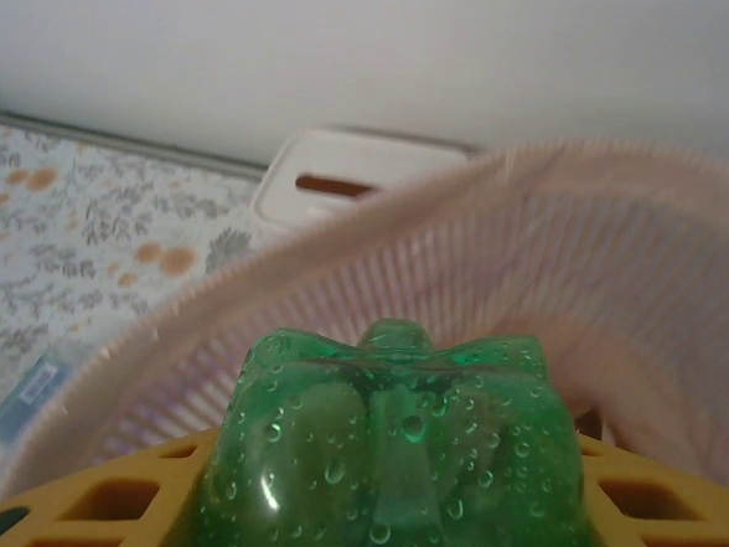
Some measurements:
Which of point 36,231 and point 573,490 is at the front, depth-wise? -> point 573,490
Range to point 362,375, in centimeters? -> about 6.9 cm
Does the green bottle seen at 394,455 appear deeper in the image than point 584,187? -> no
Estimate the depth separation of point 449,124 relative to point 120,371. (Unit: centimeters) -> about 32.0 cm
